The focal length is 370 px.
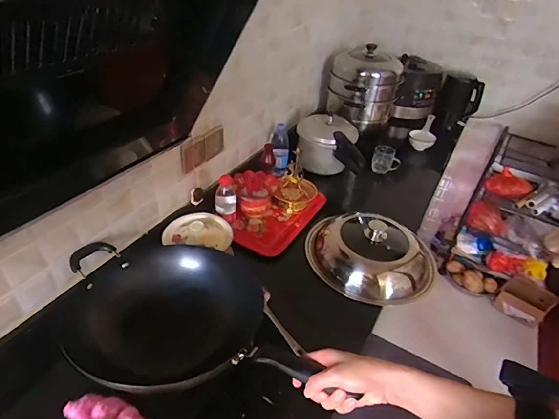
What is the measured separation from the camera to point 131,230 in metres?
0.891

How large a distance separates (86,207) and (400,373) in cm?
65.7

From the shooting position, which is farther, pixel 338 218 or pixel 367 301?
pixel 338 218

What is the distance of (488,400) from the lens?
1.470 ft

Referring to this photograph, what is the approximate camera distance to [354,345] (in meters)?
0.776

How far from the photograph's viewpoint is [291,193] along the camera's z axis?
1.206 m

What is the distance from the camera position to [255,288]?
76.0 cm

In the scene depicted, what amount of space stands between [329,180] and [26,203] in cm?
123.2

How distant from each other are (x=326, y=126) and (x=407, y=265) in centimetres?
58.7

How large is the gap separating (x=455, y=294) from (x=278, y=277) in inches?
60.82

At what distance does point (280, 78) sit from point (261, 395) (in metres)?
0.974

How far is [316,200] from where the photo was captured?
4.060ft

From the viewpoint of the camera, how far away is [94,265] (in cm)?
77.2

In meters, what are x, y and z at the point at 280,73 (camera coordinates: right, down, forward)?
(0.002, -0.460, 1.256)

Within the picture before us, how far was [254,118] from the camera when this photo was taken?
123.6cm

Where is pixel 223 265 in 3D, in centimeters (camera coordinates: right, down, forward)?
(-11.9, 11.6, 76.2)

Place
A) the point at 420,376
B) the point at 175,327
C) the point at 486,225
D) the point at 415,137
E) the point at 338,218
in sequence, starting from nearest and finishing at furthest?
the point at 420,376
the point at 175,327
the point at 338,218
the point at 415,137
the point at 486,225

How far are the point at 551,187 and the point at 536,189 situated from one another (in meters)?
0.075

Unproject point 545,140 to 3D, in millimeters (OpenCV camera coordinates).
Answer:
(1268, -331, 1856)

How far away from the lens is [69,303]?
602 millimetres

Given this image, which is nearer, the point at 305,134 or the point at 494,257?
the point at 305,134

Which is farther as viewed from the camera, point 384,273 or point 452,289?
point 452,289

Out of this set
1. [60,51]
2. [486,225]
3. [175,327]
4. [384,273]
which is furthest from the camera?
[486,225]
